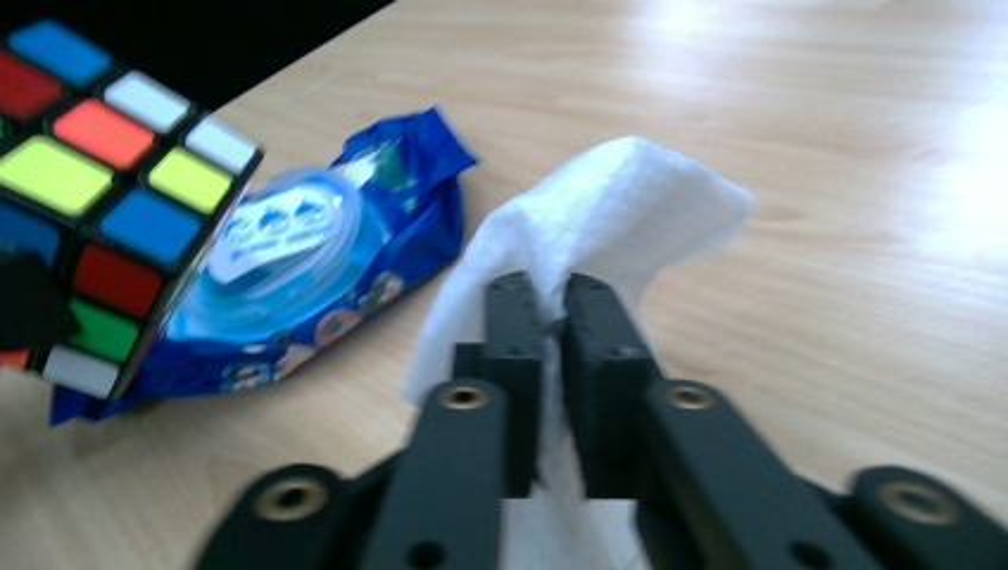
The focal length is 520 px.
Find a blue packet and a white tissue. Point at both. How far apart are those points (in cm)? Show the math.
Blue packet: pixel (348, 231), depth: about 25.0 cm
White tissue: pixel (586, 229), depth: about 11.4 cm
Offset in the image plane: about 9.4 cm
Depth offset = 25.0 - 11.4 = 13.6 cm
Total distance = sqrt(offset in the image plane^2 + depth offset^2) = sqrt(9.4^2 + 13.6^2) = 16.5 cm
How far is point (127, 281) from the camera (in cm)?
10.8
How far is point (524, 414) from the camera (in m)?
0.078
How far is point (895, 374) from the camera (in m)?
0.170
